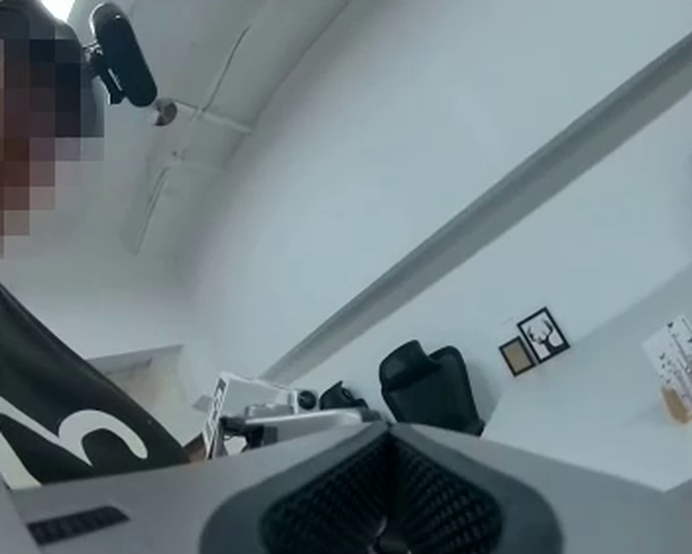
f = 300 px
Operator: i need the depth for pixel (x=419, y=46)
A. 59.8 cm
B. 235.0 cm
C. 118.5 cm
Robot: C
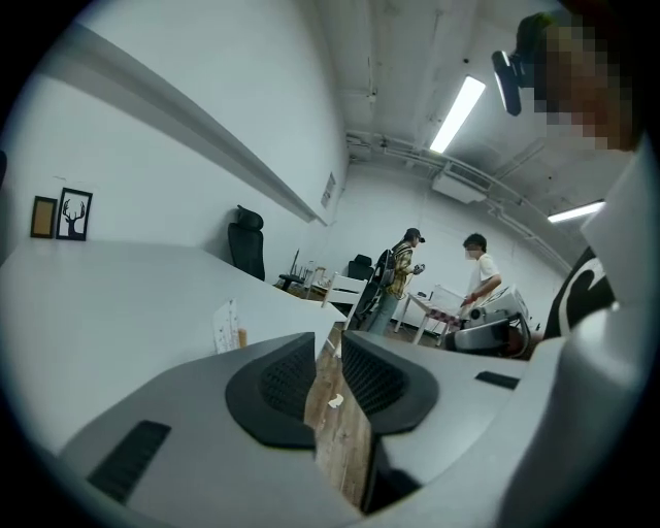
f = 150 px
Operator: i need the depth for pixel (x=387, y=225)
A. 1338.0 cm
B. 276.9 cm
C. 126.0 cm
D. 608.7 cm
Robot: B
